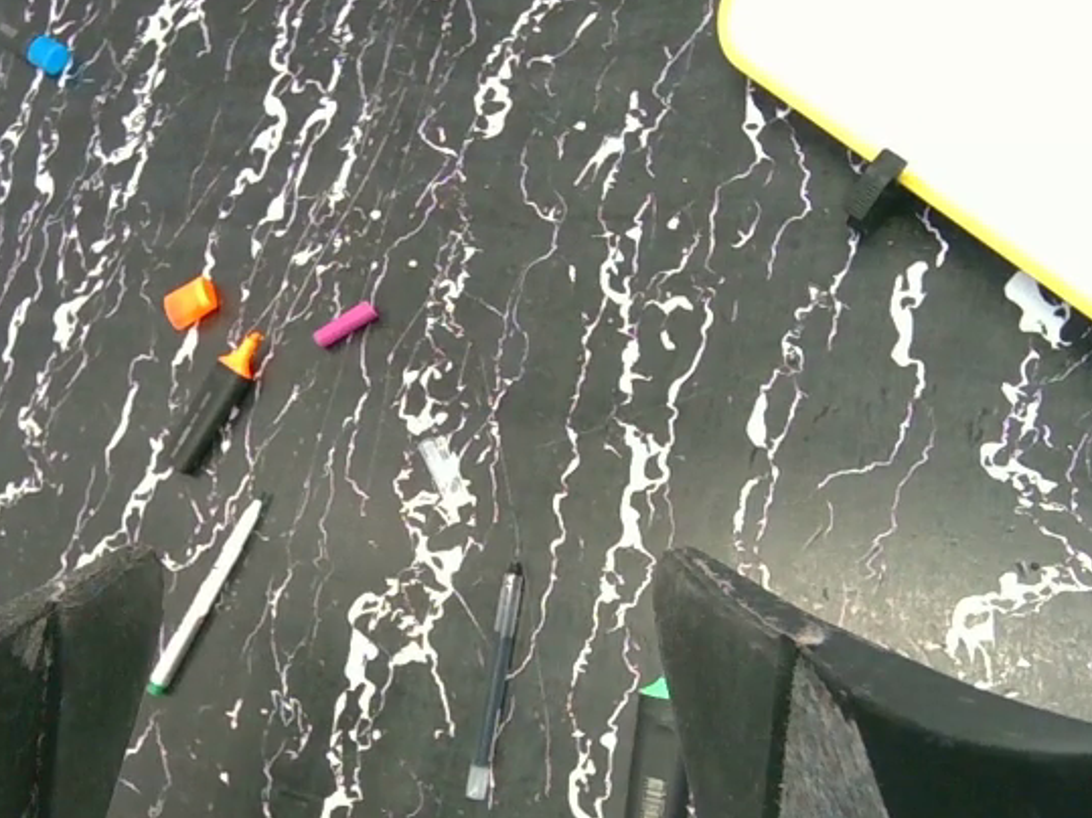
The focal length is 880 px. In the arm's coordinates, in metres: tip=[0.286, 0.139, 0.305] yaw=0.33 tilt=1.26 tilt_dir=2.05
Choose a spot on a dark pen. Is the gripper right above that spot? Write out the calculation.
Dark pen: at (497, 679)
Spot straight below the gripper: (702, 697)
Error right in the picture ≈ -0.098 m
Error up in the picture ≈ 0.013 m
Picture right, in the arm's axes = (cos(yaw), sin(yaw)) = (cos(0.33), sin(0.33)) = (0.946, 0.324)
Picture up, in the arm's axes = (-sin(yaw), cos(yaw)) = (-0.324, 0.946)
Move = error right × picture right + error up × picture up = -0.098 × (0.946, 0.324) + 0.013 × (-0.324, 0.946) = (-0.097, -0.019) m
Target = tip + move = (0.286, 0.139) + (-0.097, -0.019) = (0.189, 0.120) m
Distance to move = √((-0.097)² + (-0.019)²) = 0.099 m
Lined up (within 0.02 m)? 0.099 ≥ 0.02, so no
